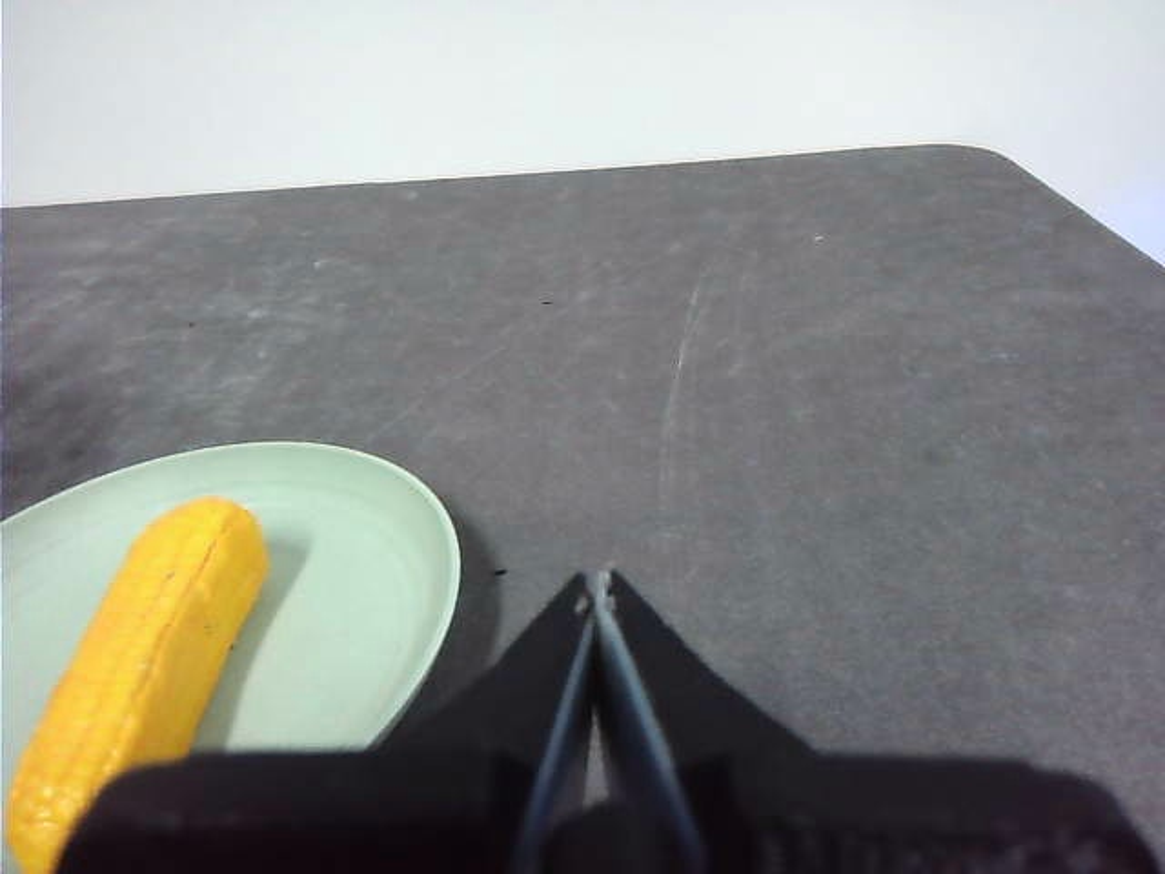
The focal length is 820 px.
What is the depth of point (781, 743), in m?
0.08
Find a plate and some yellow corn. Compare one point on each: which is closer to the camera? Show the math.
Plate: pixel (346, 627), depth ≈ 28.9 cm
Yellow corn: pixel (131, 696), depth ≈ 22.5 cm
Comparison: 22.5 < 28.9
Closer: yellow corn
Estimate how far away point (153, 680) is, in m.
0.23
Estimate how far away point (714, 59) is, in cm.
69.3
